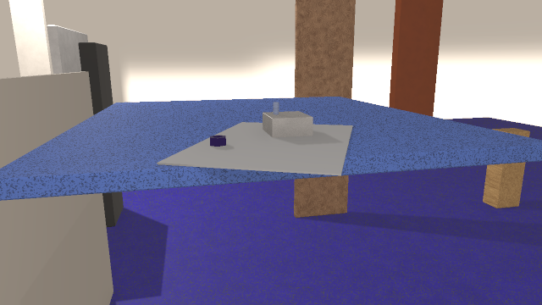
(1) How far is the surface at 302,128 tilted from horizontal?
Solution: 90 deg.
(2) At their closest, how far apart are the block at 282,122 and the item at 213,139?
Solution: 91 millimeters.
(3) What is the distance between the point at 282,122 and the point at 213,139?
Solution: 135 millimeters.
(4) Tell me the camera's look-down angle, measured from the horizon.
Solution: 13 deg.
